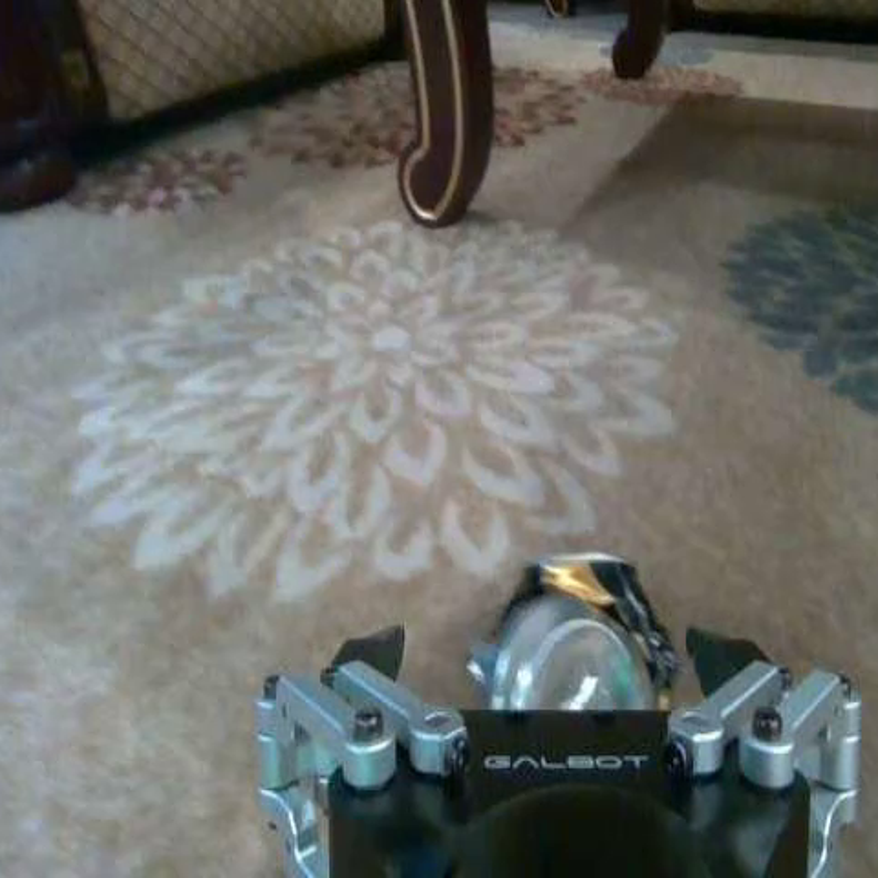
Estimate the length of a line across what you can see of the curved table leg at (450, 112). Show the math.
Actual span ≈ 7.7 cm
Edge pixels: (417, 112), (492, 114)
Span in pixels = √((492 - 417)² + (114 - 112)²) = 75 px
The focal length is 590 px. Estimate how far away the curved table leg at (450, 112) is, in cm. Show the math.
Depth = focal length · actual span / span in pixels = 590 · 7.7 / 75 = 60.6 cm
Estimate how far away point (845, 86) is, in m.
1.067
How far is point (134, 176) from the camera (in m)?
0.795
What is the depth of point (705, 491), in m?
0.349
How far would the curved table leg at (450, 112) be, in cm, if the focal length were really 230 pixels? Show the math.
Depth = focal length · actual span / span in pixels = 230 · 7.7 / 75 = 23.6 cm
